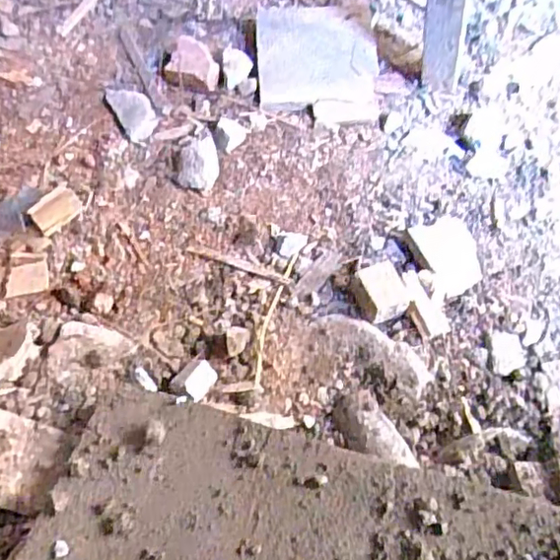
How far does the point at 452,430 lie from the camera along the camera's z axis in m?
0.62

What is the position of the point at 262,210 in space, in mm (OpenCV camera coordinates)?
(-22, -90, 774)

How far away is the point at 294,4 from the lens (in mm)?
925

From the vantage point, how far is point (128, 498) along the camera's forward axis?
54.8cm

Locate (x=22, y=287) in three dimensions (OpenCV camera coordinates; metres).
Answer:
(-0.304, 0.009, 0.705)

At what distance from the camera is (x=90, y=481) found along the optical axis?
1.835ft

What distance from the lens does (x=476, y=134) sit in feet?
2.64

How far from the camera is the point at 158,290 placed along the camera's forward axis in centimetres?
71.0

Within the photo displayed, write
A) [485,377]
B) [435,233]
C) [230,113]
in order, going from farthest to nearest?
1. [230,113]
2. [435,233]
3. [485,377]

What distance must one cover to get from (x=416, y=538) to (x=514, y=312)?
0.30 meters

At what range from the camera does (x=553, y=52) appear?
89.0 cm

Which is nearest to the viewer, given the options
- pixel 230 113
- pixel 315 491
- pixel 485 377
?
pixel 315 491

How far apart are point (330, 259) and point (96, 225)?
0.975 feet

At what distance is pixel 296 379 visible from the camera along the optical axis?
658mm

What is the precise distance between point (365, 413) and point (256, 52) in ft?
1.81

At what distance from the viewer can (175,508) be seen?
541 millimetres

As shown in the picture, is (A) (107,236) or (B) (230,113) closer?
(A) (107,236)

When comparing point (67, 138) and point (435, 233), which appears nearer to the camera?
point (435, 233)

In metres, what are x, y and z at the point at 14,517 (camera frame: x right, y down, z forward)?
(-0.264, 0.236, 0.595)

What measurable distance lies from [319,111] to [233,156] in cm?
13.6

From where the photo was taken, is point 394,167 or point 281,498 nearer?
point 281,498

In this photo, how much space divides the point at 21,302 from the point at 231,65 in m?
0.44

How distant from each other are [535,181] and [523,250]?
10.9 cm
